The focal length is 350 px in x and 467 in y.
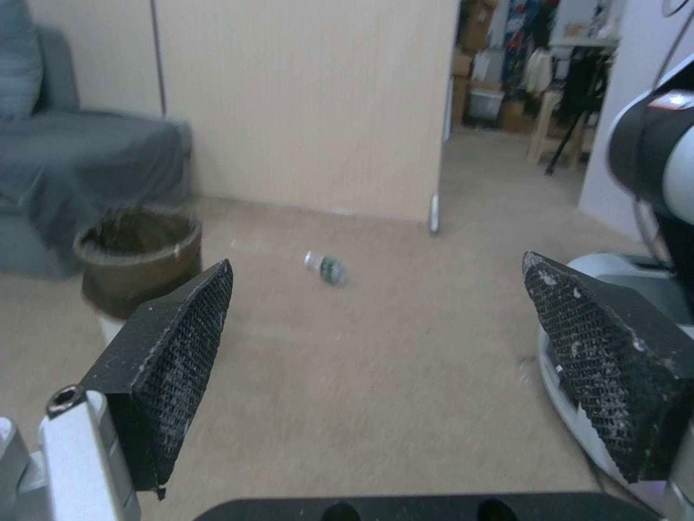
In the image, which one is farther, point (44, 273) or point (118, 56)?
point (118, 56)

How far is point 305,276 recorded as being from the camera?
1181 mm

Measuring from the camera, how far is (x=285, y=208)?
1.639 meters

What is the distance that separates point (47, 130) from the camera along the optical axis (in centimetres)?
121.1

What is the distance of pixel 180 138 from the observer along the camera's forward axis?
5.015 ft

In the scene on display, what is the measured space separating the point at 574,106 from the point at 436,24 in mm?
1886

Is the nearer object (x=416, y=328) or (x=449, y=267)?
(x=416, y=328)

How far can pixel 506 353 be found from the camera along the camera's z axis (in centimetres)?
93.2

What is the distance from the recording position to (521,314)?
1.085m

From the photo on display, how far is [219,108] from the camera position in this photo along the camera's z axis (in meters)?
1.577

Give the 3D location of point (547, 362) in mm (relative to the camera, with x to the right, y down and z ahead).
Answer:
(442, 165, 768)

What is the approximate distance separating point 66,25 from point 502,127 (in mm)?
3841

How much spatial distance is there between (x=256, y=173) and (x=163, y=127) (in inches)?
15.89

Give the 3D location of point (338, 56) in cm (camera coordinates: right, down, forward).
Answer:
(-3.5, -64.4, 145.2)

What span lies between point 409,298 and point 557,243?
2.898 feet

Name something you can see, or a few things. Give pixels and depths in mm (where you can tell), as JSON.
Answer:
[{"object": "plastic bottle", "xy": [326, 267], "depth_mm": 1153}, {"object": "trash bin", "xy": [138, 253]}]

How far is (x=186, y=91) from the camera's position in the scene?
1.569 m
